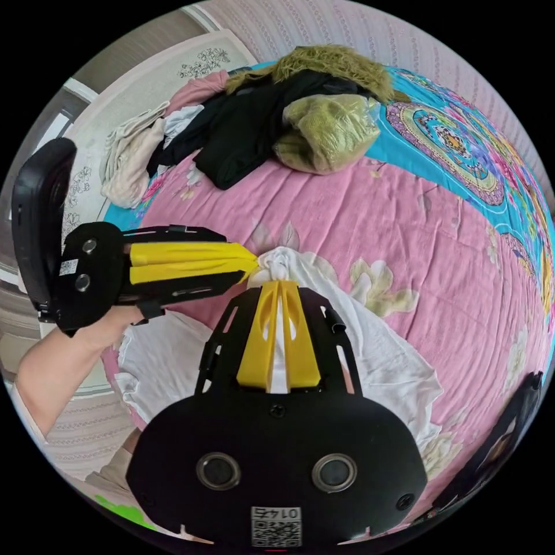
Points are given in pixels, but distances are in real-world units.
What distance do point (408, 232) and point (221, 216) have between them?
260mm

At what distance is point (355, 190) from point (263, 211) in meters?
0.128

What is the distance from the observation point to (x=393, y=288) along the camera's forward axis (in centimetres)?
14.8

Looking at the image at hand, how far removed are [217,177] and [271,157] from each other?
97mm

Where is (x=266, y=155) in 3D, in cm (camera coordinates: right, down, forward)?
(-1.6, -20.2, 21.2)

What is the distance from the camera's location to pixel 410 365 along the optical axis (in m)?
0.127

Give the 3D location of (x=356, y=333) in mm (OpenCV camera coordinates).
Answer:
(81, 52, 147)

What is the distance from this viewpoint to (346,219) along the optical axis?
0.580 ft

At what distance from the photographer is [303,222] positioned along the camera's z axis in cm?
19.1

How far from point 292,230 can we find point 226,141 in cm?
22.5

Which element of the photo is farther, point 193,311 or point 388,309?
point 193,311

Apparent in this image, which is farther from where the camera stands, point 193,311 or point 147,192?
point 147,192

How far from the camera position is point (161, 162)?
12.08 inches

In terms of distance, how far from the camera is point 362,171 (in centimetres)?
17.8

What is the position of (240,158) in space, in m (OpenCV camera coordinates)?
(-0.056, -0.195, 0.210)

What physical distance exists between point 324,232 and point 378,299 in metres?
0.098

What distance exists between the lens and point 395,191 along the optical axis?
15.9cm

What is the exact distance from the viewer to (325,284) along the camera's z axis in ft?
0.534

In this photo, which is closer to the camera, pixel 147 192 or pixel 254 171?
pixel 254 171

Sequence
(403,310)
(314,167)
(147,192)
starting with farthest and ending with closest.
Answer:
(147,192) → (314,167) → (403,310)

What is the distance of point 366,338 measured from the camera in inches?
5.78

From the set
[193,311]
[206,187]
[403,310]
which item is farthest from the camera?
[206,187]

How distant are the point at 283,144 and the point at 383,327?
0.273 meters
